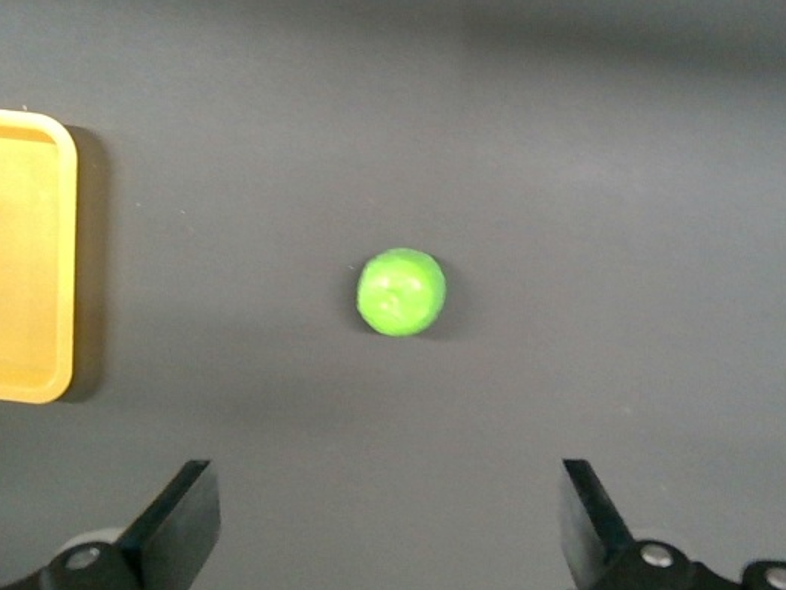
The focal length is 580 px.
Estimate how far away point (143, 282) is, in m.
0.550
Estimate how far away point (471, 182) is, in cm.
52.7
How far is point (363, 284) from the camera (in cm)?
48.3
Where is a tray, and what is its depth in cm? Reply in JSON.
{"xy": [2, 164], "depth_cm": 53.6}
